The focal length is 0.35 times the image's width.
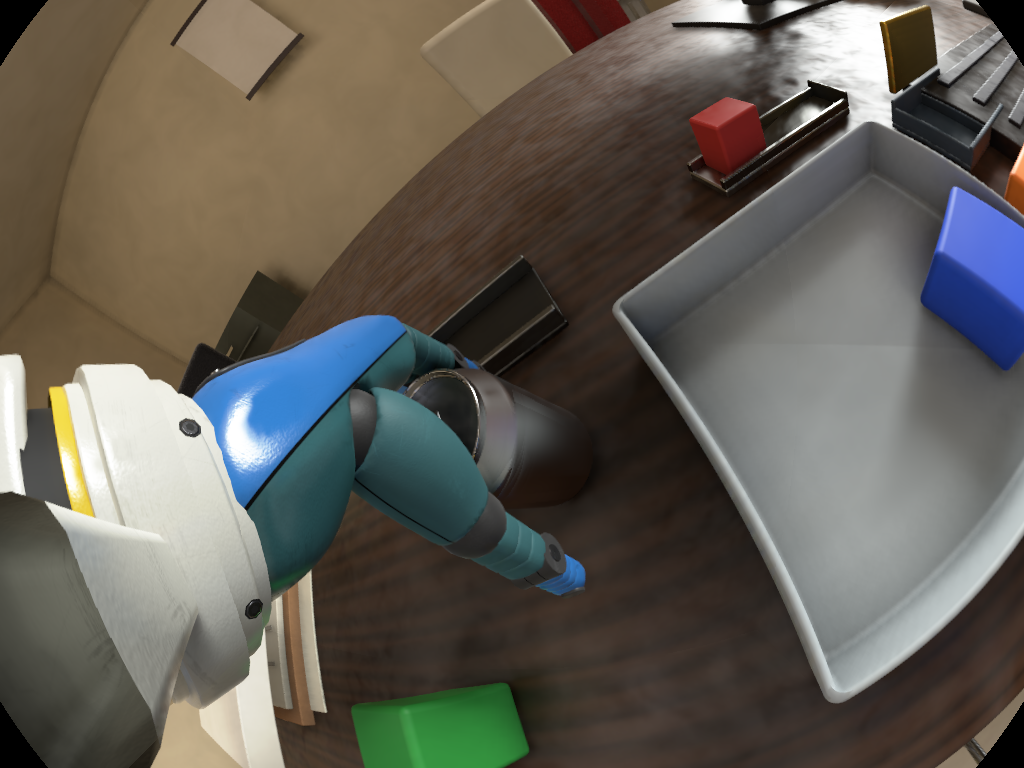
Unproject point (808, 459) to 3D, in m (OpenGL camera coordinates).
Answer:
(0.145, -0.037, -0.133)

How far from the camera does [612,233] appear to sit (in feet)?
0.955

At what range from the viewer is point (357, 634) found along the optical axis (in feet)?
0.873

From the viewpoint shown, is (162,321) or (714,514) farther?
(162,321)

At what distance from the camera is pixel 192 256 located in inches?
72.39

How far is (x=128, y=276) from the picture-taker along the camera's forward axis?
5.403 feet

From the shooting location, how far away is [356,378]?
0.085 metres

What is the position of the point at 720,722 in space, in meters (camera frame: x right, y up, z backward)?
(0.101, -0.164, -0.099)

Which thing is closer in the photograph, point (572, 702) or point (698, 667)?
point (698, 667)

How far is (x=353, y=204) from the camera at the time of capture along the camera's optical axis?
81.60 inches

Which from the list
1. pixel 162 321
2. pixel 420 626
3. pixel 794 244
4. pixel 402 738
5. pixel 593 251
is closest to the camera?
pixel 402 738

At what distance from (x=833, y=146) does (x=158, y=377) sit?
379.9cm

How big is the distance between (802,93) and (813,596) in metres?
0.420

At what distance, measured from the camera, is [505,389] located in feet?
0.473

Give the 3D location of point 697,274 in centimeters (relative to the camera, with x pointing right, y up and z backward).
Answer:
(10.8, 6.4, -18.7)

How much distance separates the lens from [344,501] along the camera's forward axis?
0.069m

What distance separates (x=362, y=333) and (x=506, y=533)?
0.074m

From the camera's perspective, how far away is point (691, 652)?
0.424 ft

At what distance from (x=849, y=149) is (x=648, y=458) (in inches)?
10.20

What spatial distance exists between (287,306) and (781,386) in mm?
2579

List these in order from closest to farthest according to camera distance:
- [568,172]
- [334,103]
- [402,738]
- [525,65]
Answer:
[402,738] < [568,172] < [525,65] < [334,103]

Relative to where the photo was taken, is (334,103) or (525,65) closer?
(525,65)

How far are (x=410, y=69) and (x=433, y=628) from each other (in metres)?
2.492
